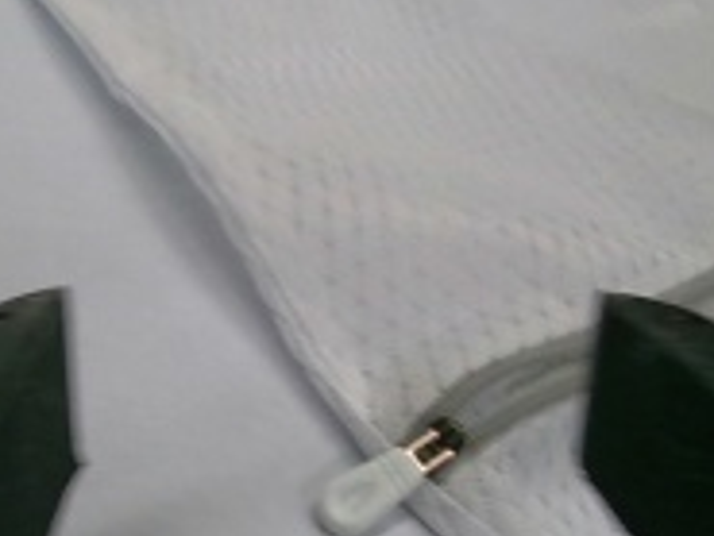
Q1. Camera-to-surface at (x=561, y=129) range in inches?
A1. ~11.3 inches

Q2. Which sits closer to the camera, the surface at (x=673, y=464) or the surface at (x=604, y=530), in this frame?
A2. The surface at (x=673, y=464)

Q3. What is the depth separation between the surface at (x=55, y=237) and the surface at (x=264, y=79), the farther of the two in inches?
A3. ~2.6 inches

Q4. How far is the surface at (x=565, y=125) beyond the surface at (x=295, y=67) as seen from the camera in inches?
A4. ~1.7 inches

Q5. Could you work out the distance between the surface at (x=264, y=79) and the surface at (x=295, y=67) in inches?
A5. ~0.6 inches

